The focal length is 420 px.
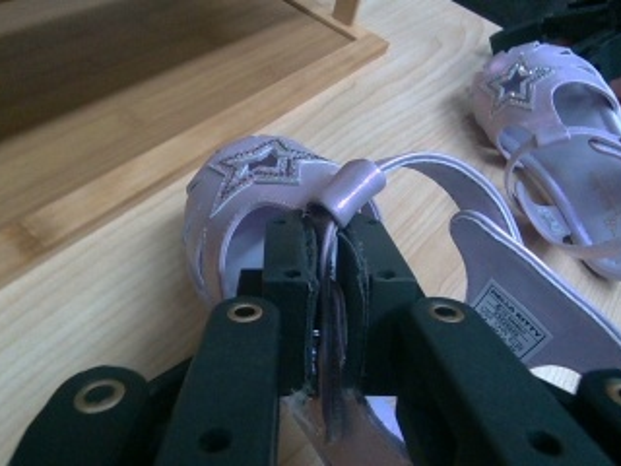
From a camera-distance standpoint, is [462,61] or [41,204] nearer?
[41,204]

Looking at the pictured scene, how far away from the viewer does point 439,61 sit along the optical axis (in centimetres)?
38.2

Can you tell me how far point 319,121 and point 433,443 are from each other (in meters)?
0.253

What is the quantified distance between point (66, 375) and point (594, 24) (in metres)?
0.424

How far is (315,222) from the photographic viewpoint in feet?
0.348

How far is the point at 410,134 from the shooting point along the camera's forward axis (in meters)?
0.308

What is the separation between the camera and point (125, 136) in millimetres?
240

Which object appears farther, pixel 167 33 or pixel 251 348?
pixel 167 33

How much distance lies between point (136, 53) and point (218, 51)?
0.192ft

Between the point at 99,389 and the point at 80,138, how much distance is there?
21.5 centimetres

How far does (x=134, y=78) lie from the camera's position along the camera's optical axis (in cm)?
27.2

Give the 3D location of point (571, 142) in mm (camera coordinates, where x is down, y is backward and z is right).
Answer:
(-49, -237, 141)

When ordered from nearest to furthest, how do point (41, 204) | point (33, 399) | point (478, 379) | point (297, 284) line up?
point (478, 379), point (297, 284), point (33, 399), point (41, 204)

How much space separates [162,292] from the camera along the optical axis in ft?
0.636

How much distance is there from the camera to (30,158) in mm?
216

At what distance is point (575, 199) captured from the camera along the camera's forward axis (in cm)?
26.9

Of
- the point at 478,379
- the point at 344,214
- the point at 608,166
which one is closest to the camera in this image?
the point at 478,379

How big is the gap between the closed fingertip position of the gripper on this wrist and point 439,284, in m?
0.140

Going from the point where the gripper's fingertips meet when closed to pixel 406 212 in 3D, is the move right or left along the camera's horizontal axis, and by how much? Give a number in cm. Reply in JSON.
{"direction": "right", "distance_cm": 5.6}

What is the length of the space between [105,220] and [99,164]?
3.9 cm

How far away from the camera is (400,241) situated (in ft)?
0.808

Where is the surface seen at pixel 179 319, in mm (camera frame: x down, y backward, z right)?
(39, -188, -60)

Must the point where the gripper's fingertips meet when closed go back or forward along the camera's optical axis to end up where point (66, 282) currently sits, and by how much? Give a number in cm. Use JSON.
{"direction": "forward", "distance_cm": 7.1}

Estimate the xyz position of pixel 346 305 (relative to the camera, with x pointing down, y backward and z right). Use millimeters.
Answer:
(15, -90, 7)

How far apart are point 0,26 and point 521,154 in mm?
348

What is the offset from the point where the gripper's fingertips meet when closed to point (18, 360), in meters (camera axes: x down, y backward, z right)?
(0.044, -0.048, -0.120)

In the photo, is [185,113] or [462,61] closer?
[185,113]
